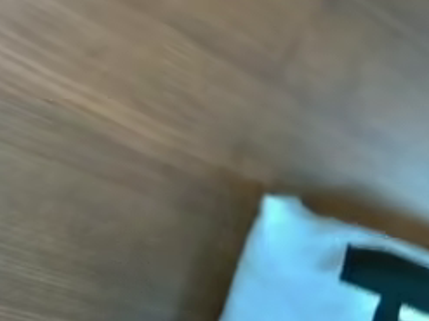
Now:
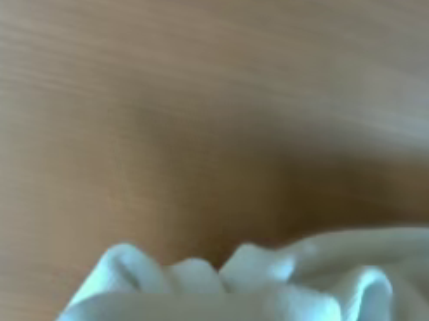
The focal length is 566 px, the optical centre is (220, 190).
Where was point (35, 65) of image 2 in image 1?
out of view
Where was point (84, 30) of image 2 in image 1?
out of view
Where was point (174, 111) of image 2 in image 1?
out of view
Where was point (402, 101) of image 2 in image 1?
out of view
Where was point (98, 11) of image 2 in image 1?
out of view
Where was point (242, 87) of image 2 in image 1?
out of view
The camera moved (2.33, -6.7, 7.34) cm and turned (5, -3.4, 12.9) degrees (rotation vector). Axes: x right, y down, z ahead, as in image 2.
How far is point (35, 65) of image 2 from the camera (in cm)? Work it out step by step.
In image 1: out of view, so can't triangulate
Estimated depth: about 14.8 cm
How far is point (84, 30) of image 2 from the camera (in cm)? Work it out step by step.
In image 1: out of view, so can't triangulate
Estimated depth: about 15.1 cm
